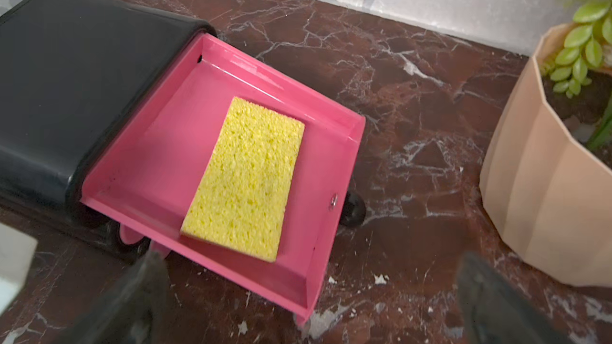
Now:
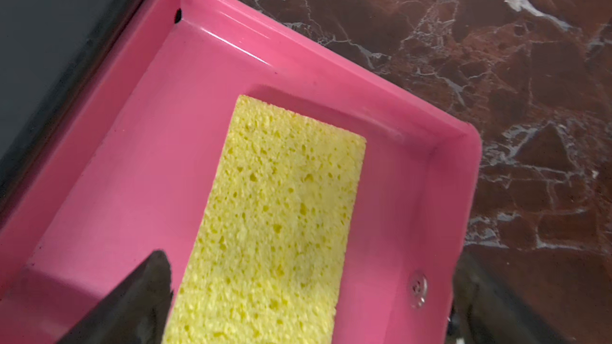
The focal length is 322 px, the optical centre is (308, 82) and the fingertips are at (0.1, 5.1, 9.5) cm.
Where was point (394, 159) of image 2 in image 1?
[321, 138]
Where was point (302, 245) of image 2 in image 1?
[266, 174]
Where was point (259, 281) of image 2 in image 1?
[242, 189]
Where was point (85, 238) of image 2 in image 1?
[143, 167]
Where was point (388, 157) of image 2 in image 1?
[318, 137]
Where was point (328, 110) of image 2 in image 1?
[283, 112]
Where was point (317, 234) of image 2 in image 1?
[275, 169]
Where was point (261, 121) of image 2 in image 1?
[245, 110]
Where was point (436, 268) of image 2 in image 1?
[341, 185]
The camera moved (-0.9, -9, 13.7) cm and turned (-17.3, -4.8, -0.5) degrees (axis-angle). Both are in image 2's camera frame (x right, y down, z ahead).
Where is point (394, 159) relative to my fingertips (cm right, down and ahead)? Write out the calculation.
Same point in image 1: (321, 138)
Lens distortion: small
With the camera's turn undone = (321, 138) rotated by (17.3, 4.8, 0.5) degrees = (348, 40)
Parallax in y = 40 - 159 = -119 px
Pixels from centre = 40 - 82 = -42 px
Depth = (focal length * move down - pixels from centre * move ahead) / parallax = (322 * (-9) - (-42) * 13.7) / (-119) = (-2898 - (-575.4)) / (-119) = -2322.6 / (-119) = 19.5 cm
Right of the camera ~ 5.2 cm
Down from the camera ~ 4.3 cm
From the fingertips = (right, down, depth) - fingertips = (5.2, 4.3, 19.5) - (0.1, 5.1, 9.5) = (5.1, -0.8, 10.0) cm
Between the fingers? no
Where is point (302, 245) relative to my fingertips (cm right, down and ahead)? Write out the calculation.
Same point in image 1: (266, 174)
Lens distortion: small
With the camera's turn undone = (266, 174) rotated by (17.3, 4.8, 0.5) degrees = (294, 74)
Parallax in y = 74 - 245 = -171 px
Pixels from centre = 74 - 82 = -8 px
Depth = (focal length * move down - pixels from centre * move ahead) / parallax = (322 * (-9) - (-8) * 13.7) / (-171) = (-2898 - (-109.6)) / (-171) = -2788.4 / (-171) = 16.3 cm
Right of the camera ~ -0.3 cm
Down from the camera ~ 7.7 cm
From the fingertips = (right, down, depth) - fingertips = (-0.3, 7.7, 16.3) - (0.1, 5.1, 9.5) = (-0.4, 2.6, 6.8) cm
Between the fingers? no
